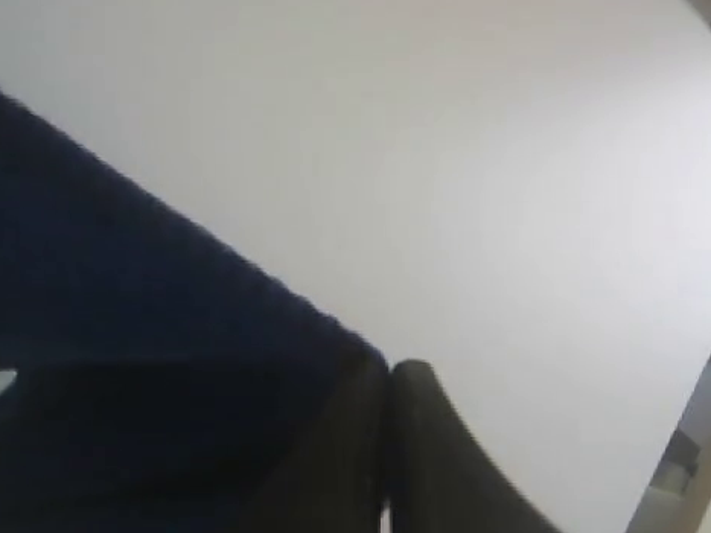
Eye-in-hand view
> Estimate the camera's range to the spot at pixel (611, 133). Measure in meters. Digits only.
0.559
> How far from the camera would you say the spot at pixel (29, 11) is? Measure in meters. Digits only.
0.398
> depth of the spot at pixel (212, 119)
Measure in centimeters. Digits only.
43.2
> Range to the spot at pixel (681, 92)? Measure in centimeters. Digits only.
59.3
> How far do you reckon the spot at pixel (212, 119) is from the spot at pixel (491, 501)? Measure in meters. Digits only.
0.382
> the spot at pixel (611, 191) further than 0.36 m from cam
yes
